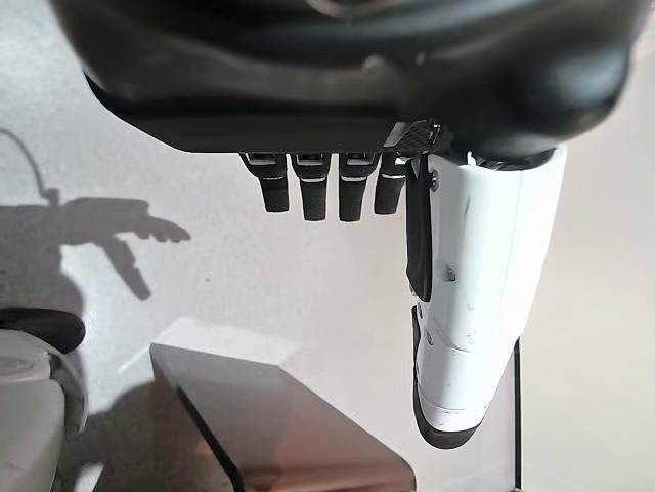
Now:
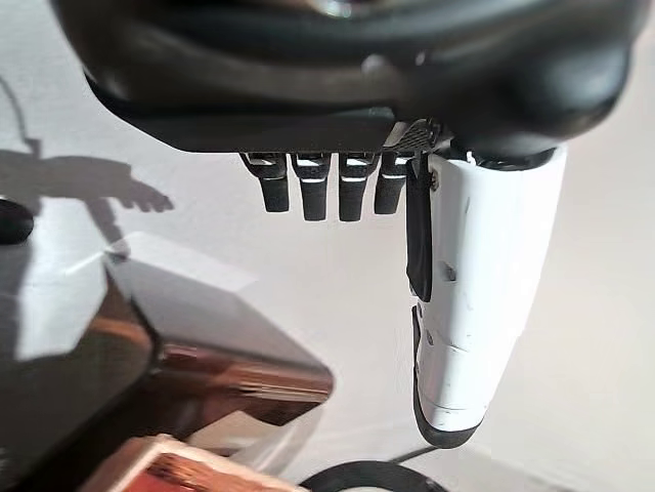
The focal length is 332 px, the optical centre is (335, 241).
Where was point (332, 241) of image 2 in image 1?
[366, 295]
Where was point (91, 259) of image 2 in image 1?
[140, 355]
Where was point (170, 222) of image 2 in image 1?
[212, 304]
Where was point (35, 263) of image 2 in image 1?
[86, 368]
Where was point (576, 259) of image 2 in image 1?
[616, 283]
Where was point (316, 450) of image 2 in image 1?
out of view
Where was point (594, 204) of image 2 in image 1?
[624, 224]
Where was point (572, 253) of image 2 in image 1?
[610, 277]
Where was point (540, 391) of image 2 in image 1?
[602, 429]
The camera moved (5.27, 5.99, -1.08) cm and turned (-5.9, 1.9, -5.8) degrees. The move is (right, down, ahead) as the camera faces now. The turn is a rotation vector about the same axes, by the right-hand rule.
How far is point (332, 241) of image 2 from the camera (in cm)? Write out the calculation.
Match in image 1: (366, 295)
Lens distortion: small
Corrected for the turn = (366, 295) rotated by (5.9, -1.9, 5.8) degrees = (351, 263)
Shift in y = 263 - 241 = 22 px
Pixels from centre = 263 - 241 = 22 px
Depth = (focal length · move down - pixels from centre · move ahead) / shift = (332 · 5.99 - 22 · (-1.08)) / 22 = (1988.68 - (-23.76)) / 22 = 2012.44 / 22 = 91.5 cm
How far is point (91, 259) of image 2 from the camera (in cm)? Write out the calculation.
Match in image 1: (140, 355)
Lens distortion: small
Corrected for the turn = (140, 355) rotated by (5.9, -1.9, 5.8) degrees = (122, 299)
Shift in y = 299 - 259 = 40 px
Pixels from centre = 299 - 241 = 58 px
Depth = (focal length · move down - pixels from centre · move ahead) / shift = (332 · 5.99 - 58 · (-1.08)) / 40 = (1988.68 - (-62.64)) / 40 = 2051.32 / 40 = 51.3 cm
